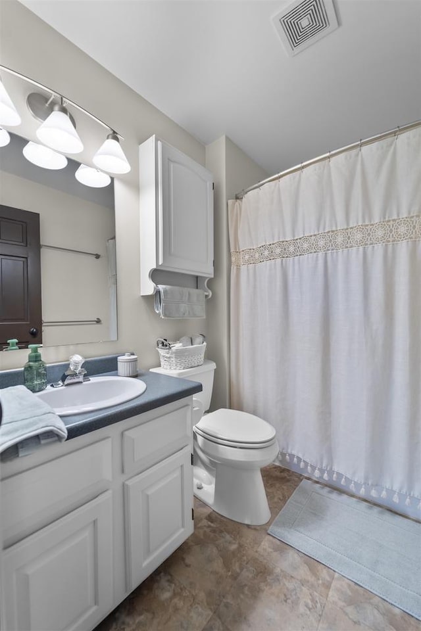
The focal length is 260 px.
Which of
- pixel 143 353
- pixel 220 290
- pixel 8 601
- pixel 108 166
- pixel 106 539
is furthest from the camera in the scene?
pixel 220 290

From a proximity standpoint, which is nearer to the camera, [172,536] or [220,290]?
[172,536]

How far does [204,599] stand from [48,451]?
34.8 inches

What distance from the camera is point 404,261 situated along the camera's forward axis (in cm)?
128

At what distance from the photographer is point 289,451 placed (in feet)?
5.50

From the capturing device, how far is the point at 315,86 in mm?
1523

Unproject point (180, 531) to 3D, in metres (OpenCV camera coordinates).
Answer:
(-0.13, 0.92, 1.09)

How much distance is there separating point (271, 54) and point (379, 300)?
140cm

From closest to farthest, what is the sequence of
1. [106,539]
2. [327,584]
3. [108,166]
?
1. [106,539]
2. [327,584]
3. [108,166]

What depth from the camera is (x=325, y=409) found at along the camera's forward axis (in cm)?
155

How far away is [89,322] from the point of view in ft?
4.29

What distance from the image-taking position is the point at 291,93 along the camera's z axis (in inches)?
61.8

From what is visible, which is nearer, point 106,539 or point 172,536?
point 106,539

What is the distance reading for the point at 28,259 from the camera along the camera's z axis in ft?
3.59

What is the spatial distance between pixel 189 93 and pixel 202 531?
245cm

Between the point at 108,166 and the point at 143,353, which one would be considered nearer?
the point at 108,166

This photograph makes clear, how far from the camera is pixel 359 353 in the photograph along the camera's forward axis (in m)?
1.42

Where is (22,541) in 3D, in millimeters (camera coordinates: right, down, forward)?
(-480, 575, 655)

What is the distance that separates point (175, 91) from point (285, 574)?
2.54 m

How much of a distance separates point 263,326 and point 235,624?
4.51 feet

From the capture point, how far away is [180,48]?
1.30 metres

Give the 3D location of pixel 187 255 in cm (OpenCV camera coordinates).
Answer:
(-15, -39, 165)

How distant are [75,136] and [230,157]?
1.21 metres
